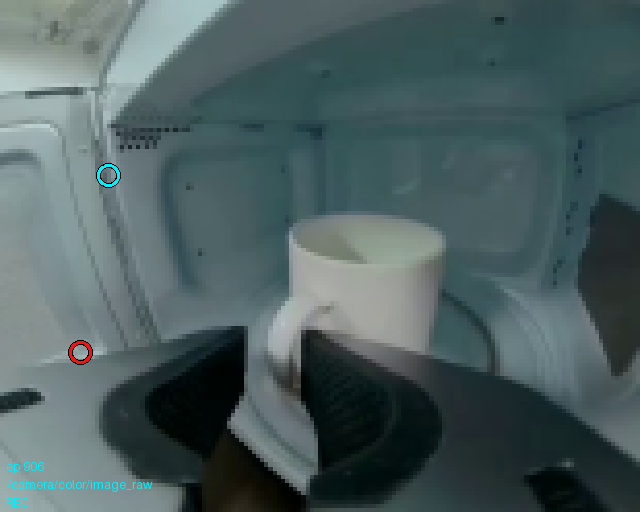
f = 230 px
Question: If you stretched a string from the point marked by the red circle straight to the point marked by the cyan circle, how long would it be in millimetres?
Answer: Roughly 144mm.

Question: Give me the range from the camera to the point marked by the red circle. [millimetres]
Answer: Roughly 126mm.

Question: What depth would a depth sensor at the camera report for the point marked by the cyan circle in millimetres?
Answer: Roughly 113mm.

